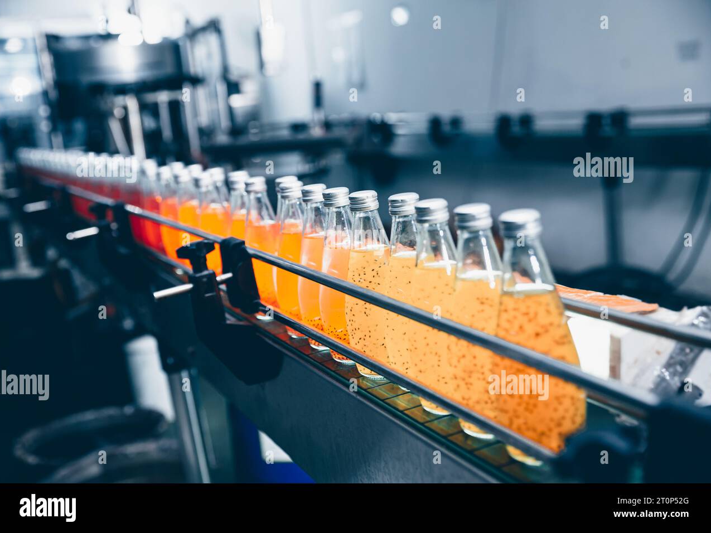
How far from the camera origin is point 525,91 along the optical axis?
3489 mm

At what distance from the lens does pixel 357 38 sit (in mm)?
5238

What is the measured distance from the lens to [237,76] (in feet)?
18.9

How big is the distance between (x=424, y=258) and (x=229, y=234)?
0.55 meters

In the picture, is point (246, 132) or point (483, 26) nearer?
point (483, 26)

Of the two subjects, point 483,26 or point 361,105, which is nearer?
point 483,26

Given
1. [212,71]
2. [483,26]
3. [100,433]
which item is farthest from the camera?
[212,71]

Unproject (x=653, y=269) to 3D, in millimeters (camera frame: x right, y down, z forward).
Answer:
(1429, 12, 2800)

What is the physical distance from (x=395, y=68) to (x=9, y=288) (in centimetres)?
331

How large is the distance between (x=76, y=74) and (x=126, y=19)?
0.49 m

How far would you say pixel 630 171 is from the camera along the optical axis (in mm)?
2698

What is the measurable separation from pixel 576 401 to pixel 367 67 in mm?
4993

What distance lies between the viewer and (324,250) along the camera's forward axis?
2.61ft

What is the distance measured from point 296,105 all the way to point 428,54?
280 cm

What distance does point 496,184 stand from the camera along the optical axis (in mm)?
3655

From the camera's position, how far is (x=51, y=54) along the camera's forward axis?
3.03 metres

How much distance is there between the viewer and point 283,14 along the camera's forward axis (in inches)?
253

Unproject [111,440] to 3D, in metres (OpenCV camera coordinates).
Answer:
(-0.98, 0.70, 2.33)

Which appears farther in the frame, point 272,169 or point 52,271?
point 272,169

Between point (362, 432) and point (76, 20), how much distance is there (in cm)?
820

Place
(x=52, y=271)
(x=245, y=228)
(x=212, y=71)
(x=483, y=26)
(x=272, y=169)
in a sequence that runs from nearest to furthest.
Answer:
(x=245, y=228) → (x=52, y=271) → (x=483, y=26) → (x=272, y=169) → (x=212, y=71)

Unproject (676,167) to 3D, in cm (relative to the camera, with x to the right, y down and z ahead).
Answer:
(138, -43, 251)

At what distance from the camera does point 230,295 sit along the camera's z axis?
0.88 metres
